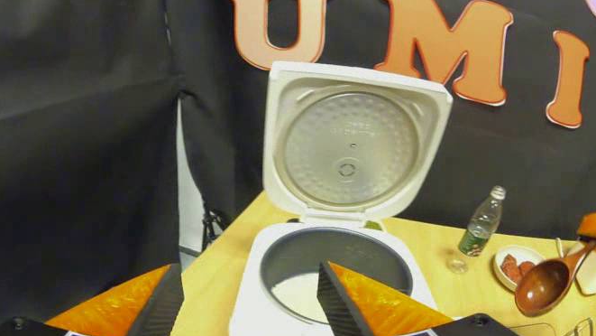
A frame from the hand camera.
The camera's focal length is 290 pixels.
The depth of the point at x=350, y=59 exceeds that of the point at x=432, y=116 by 0.352 m.
The range from the camera to the point at x=50, y=13 is 0.361 m.
The depth of the point at x=276, y=139 is 0.377 m.
Looking at the point at x=197, y=240 and the point at x=455, y=63, the camera sits closer to the point at x=455, y=63.
The distance from the camera to the point at x=125, y=46 comes out to 0.636 m.
